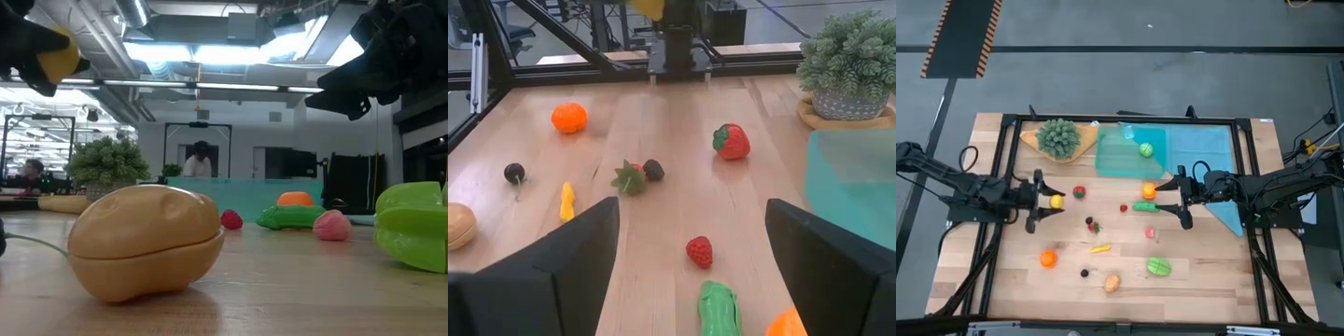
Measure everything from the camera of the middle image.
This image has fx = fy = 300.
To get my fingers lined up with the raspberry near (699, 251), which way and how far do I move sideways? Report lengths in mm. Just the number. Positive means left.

-18

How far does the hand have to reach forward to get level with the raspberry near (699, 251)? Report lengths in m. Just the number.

0.128

